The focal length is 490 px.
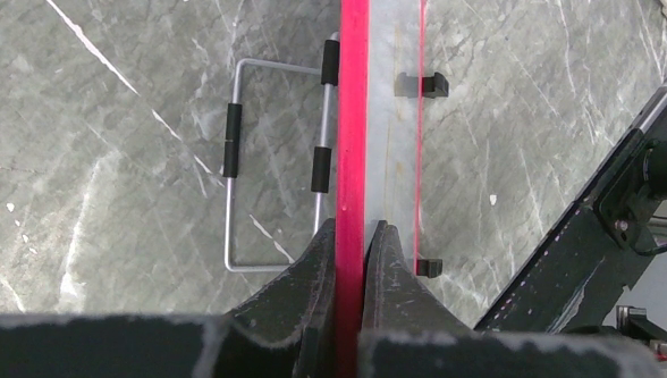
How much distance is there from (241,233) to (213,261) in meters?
0.03

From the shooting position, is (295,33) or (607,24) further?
(607,24)

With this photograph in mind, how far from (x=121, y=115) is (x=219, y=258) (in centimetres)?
11.6

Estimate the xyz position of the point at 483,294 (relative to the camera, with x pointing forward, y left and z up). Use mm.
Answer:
(445, -140, -98)

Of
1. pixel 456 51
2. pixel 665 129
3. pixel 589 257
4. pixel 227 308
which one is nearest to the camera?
pixel 227 308

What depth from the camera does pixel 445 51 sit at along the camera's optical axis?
42.4cm

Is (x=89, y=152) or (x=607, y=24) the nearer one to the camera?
(x=89, y=152)

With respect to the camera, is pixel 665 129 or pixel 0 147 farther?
pixel 665 129

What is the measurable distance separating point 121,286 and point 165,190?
0.224 feet

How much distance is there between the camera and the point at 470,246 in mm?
438

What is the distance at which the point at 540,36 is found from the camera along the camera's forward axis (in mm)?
464

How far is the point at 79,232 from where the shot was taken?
0.33m

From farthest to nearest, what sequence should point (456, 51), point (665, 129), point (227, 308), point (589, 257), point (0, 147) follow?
point (665, 129)
point (589, 257)
point (456, 51)
point (227, 308)
point (0, 147)

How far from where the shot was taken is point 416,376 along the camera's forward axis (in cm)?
3.5

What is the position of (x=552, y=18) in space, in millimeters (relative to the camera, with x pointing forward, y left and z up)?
(471, -222, 172)

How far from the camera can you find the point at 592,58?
49.1cm

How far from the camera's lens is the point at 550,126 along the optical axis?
18.57 inches

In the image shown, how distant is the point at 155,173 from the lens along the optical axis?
34.2 centimetres

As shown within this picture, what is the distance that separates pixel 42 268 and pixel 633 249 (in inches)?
21.45

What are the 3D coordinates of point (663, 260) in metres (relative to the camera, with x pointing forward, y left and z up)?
(0.539, -0.386, -0.084)

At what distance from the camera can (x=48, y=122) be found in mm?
319

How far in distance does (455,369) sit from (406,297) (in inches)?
2.16

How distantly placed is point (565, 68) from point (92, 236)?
0.45 m
